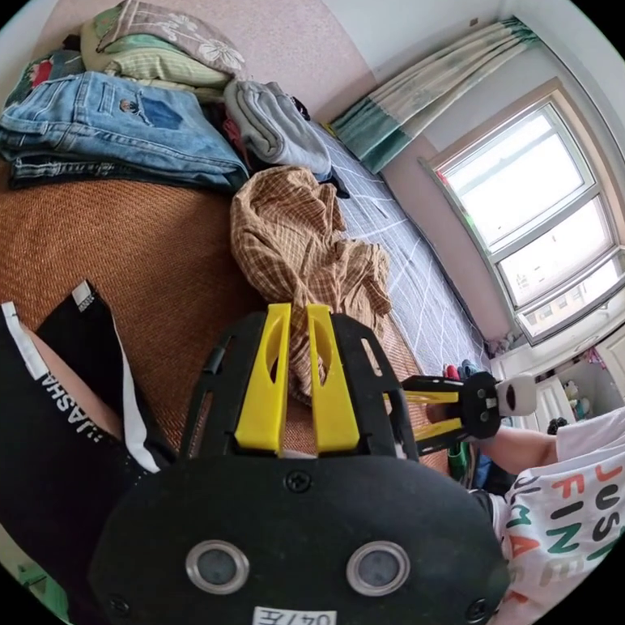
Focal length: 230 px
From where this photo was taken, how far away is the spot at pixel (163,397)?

18.2 cm

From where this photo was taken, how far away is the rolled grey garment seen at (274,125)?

38.6 cm

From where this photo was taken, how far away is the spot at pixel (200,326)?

24.0 cm

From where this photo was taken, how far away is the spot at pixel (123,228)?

20.0 cm

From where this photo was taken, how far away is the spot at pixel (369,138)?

144.7 cm

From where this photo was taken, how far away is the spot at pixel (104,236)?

18.0 cm

